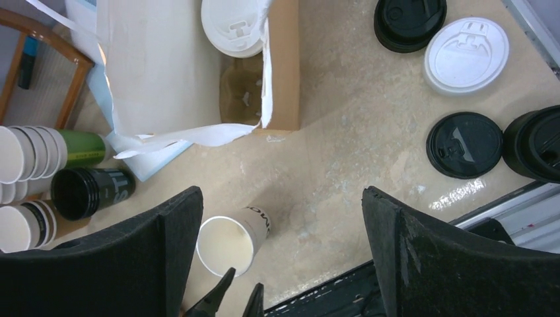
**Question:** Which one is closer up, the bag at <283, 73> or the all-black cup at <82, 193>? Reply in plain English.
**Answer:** Of the bag at <283, 73> and the all-black cup at <82, 193>, the one in front from the camera's view is the bag.

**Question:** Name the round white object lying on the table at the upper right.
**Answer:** It is a white plastic cup lid.

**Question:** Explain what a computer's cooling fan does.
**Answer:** It moves air over hot parts to keep them from overheating.

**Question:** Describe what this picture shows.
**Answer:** A black gripper is over a table with cups, black and white lids, and an open cardboard box lined with plastic.

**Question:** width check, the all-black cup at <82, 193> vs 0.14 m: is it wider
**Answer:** no

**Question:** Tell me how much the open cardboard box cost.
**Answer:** Can't tell from the photo.

